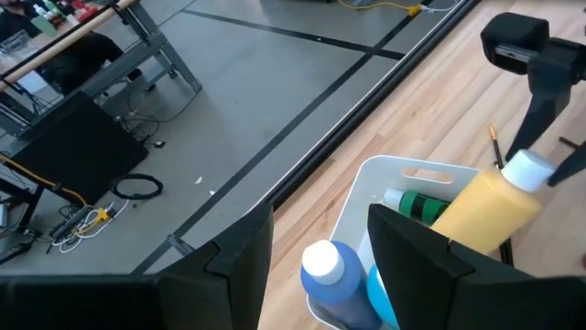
Suppose the planner mirrors the frame horizontally. Which side, right or left, holds the yellow bottle at (x=495, y=205)?
(A) right
(B) left
B
From the camera's view, which side of the white cap at (x=527, y=170) should I push, left or right, to slide it away from the blue bottle at (x=332, y=271)?
(A) right
(B) left
B
If a cloth were dragged sideways across the view toward the right, which would be the final one it met, the white cap at (x=527, y=170) or the blue bottle at (x=332, y=271)?
(A) the white cap
(B) the blue bottle
A
